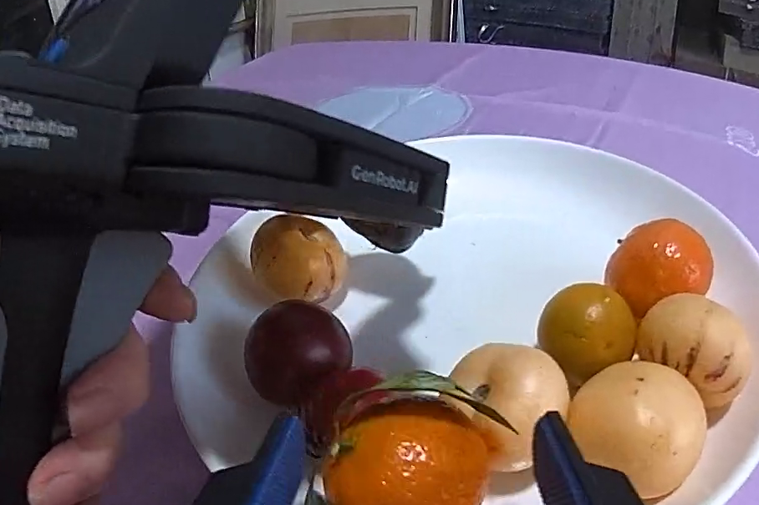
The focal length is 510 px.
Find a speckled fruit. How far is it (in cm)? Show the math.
Pixel: (297, 257)
Edge pixels: (250, 254), (348, 264)
Span in the image = √((348 − 250)² + (264 − 254)²) = 99 px
Real span ≈ 4.4 cm
Distance = focal length × real span ÷ span in the image = 510 × 4.4 ÷ 99 = 22.7 cm
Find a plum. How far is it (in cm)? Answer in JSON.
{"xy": [297, 349], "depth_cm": 17.6}
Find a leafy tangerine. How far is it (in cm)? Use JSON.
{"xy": [409, 482], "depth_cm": 12.4}
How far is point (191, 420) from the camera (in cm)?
16.1
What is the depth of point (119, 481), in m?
0.185
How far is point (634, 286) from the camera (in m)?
0.184
